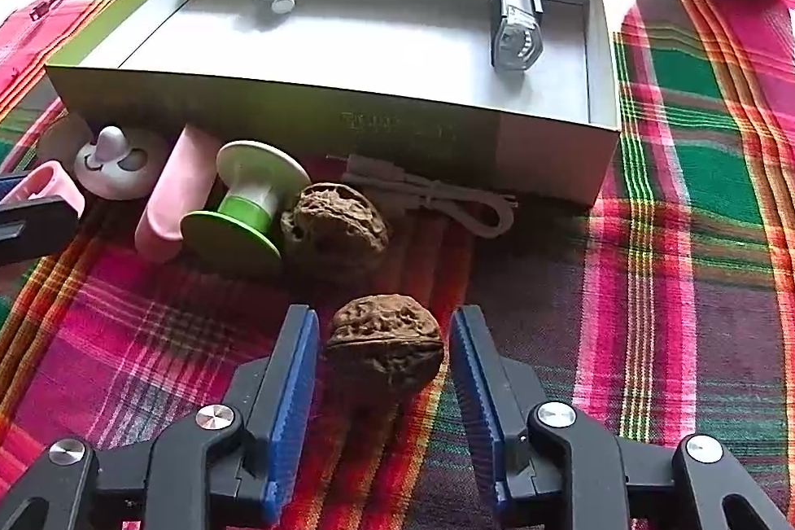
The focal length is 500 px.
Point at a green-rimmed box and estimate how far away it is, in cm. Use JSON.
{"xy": [380, 59], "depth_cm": 22.5}
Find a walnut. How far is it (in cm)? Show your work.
Pixel: (384, 348)
Edge pixels: (371, 295), (394, 399)
Apparent span = √((394 - 371)² + (399 - 295)²) = 107 px
Actual span ≈ 2.6 cm
Distance = focal length · actual span / apparent span = 500 · 2.6 / 107 = 12.1 cm
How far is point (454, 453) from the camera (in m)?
0.117
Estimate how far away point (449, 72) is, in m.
0.215
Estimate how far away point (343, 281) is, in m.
0.147
